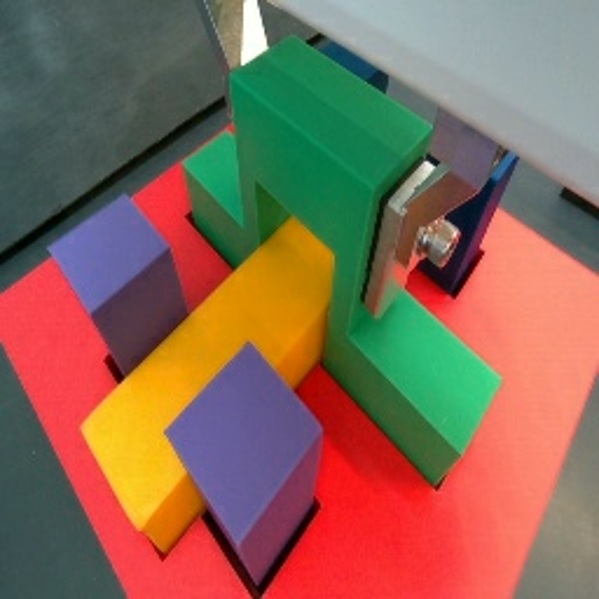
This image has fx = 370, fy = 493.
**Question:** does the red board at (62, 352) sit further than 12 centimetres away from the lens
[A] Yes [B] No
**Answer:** [A]

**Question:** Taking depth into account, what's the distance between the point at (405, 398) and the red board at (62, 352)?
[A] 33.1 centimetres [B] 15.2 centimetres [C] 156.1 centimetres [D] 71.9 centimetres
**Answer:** [B]

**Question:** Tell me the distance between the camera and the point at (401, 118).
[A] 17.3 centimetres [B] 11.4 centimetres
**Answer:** [B]

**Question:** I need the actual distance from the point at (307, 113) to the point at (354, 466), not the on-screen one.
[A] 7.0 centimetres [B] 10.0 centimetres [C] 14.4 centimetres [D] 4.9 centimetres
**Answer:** [B]

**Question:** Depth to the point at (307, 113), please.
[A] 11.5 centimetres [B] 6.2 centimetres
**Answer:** [A]

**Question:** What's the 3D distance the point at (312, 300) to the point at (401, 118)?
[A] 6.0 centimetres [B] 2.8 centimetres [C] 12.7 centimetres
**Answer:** [A]

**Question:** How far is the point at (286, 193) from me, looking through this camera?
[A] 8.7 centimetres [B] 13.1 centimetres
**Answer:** [B]

